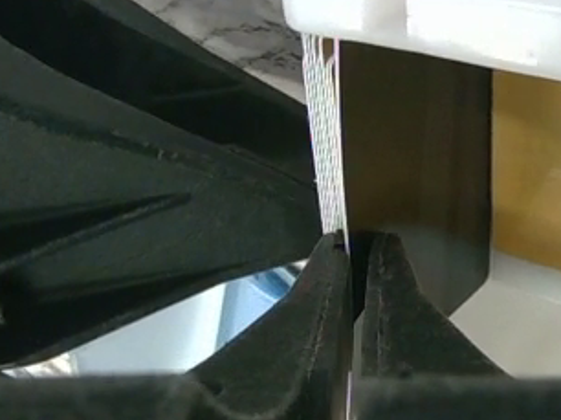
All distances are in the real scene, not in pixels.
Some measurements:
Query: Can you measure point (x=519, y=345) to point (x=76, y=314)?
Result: 11.1cm
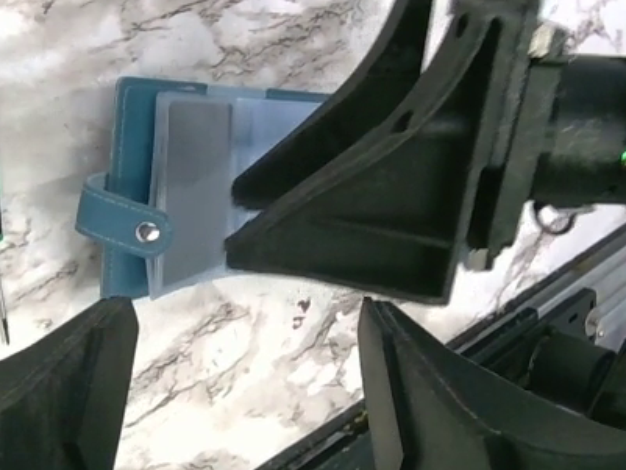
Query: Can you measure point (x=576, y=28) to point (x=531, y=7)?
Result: 39.8cm
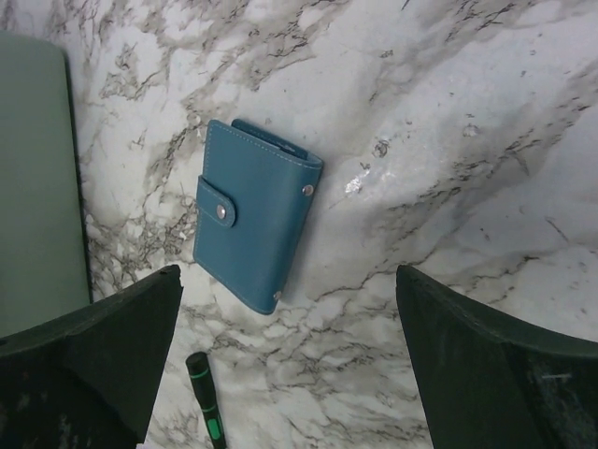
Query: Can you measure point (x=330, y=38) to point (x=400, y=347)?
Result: 16.8cm
